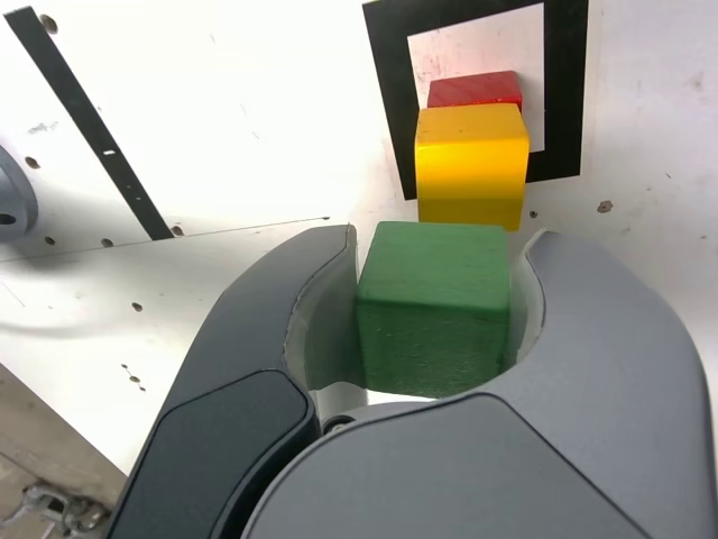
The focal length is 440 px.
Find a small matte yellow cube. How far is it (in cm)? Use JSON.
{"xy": [472, 146], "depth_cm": 15.5}
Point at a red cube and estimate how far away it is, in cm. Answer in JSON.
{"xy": [499, 87], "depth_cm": 19.6}
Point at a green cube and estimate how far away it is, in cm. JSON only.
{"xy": [432, 294], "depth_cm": 11.1}
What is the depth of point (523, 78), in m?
0.212
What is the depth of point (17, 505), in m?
2.957
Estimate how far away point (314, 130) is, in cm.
24.7
